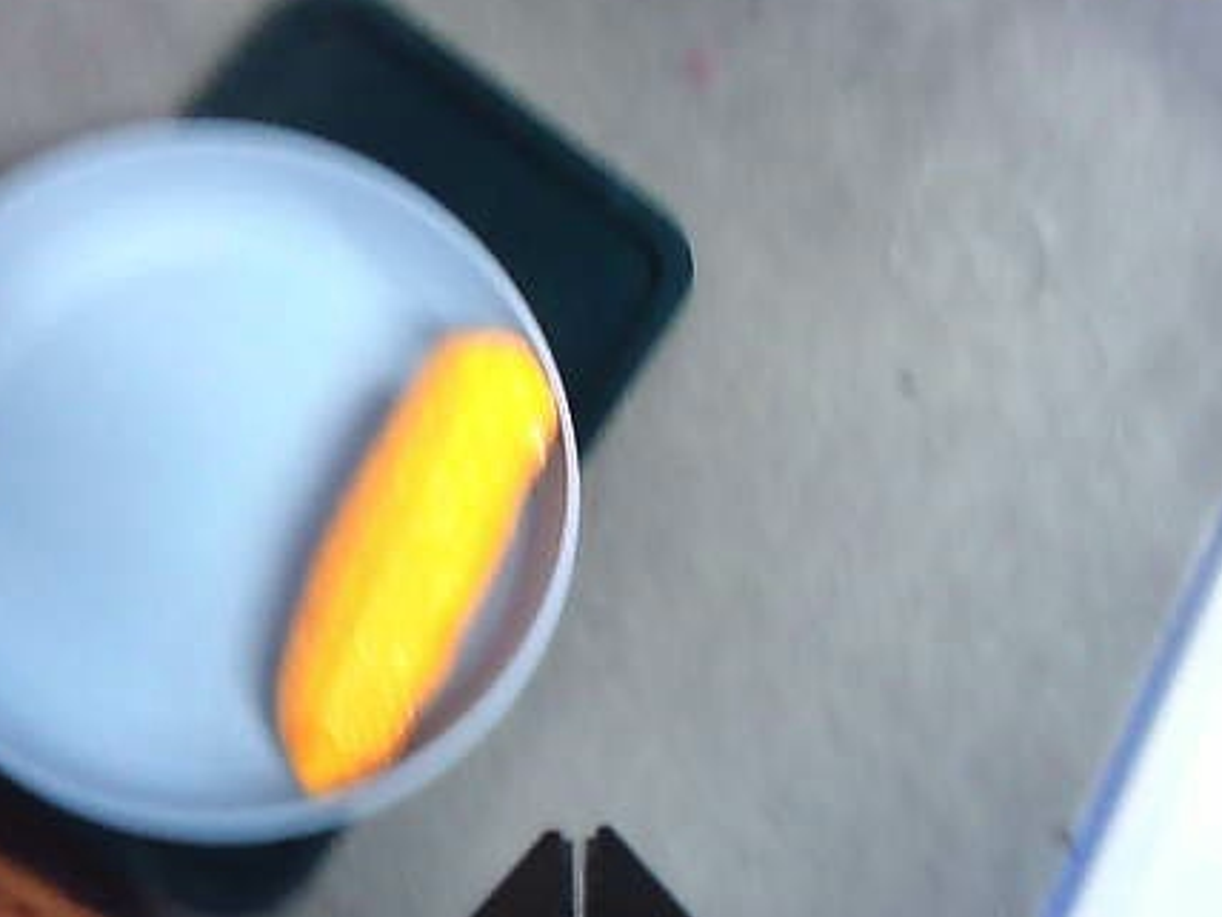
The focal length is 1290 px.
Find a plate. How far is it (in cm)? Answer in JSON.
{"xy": [78, 467], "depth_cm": 39.1}
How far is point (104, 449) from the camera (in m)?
0.394
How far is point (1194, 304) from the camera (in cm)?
50.6
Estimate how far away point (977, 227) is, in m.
0.490
